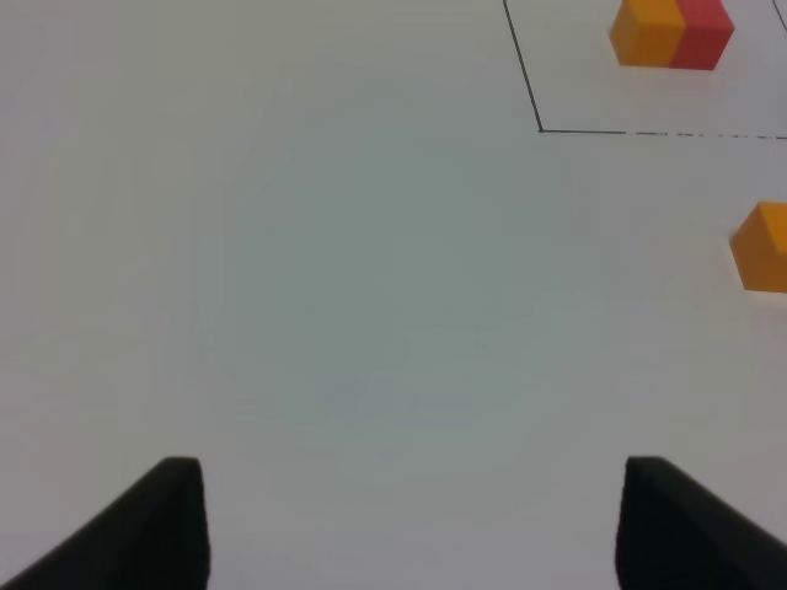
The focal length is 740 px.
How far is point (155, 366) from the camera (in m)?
0.381
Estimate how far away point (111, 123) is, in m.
0.485
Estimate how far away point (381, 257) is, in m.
0.443
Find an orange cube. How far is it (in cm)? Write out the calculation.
Pixel: (761, 246)
Edges: (758, 203), (758, 290)
Apparent size = 290 - 203 = 87 px
True size ≈ 5.3 cm
Depth = focal length · true size / apparent size = 740 · 5.3 / 87 = 45.1 cm
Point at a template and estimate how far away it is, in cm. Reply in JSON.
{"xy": [590, 98], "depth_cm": 55.8}
